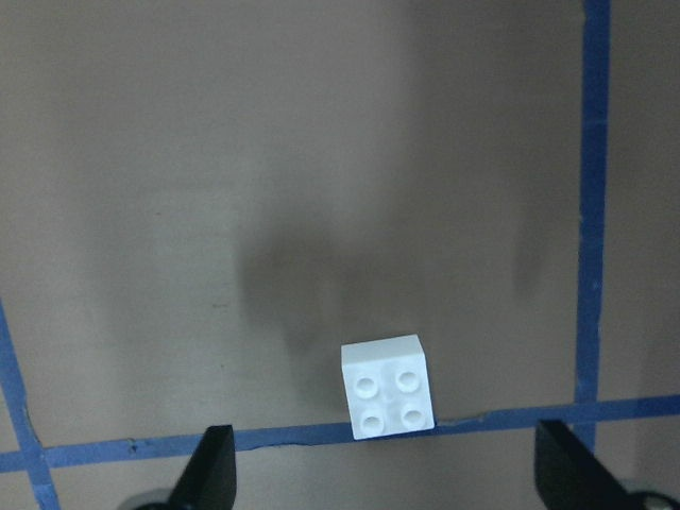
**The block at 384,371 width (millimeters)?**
31 mm.

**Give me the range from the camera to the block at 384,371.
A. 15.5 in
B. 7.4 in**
B. 7.4 in

